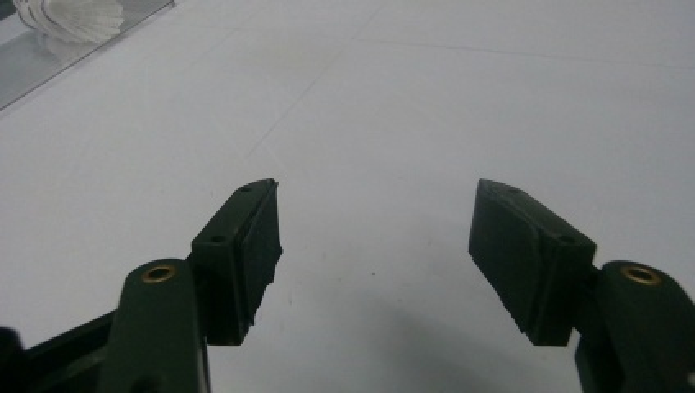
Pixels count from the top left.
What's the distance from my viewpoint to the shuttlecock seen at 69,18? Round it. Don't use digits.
Thirty-five centimetres
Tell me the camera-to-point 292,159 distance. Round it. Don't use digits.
Twenty centimetres
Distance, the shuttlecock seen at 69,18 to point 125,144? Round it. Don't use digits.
Twenty-three centimetres
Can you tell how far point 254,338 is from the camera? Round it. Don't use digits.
Thirteen centimetres
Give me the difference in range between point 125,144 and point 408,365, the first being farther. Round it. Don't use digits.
Eleven centimetres
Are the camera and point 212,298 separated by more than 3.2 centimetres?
Yes
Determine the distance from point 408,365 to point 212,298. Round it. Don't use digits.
Eight centimetres
